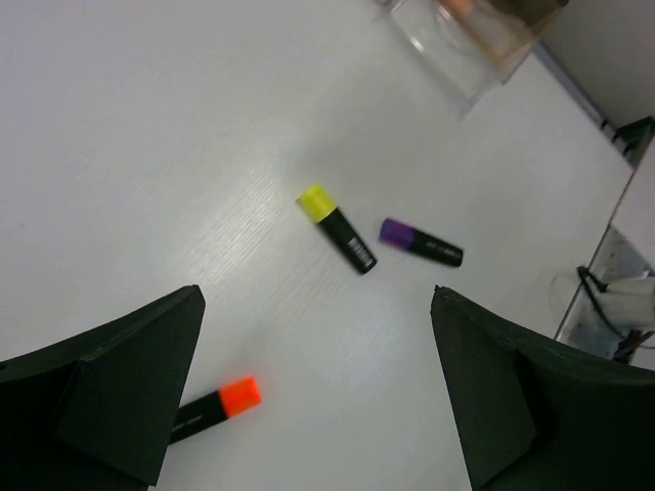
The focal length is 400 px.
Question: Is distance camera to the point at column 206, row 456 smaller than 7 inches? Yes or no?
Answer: No.

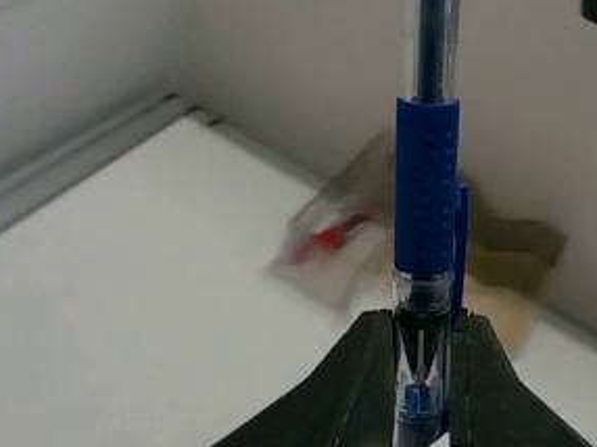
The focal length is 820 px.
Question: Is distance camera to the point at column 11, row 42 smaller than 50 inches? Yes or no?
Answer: Yes.

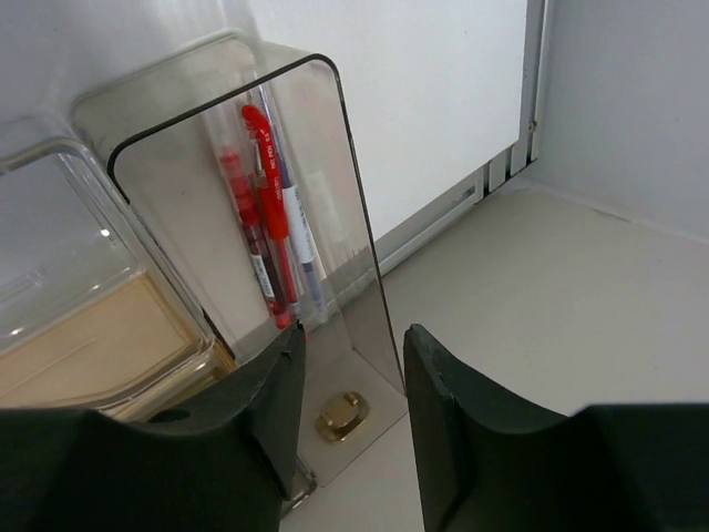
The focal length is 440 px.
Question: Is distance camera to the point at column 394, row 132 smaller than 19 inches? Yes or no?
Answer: Yes.

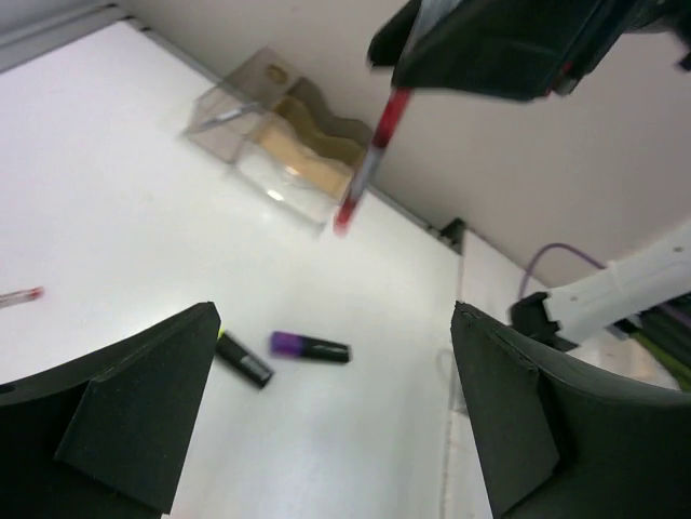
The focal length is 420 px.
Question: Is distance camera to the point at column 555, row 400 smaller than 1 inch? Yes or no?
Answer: No.

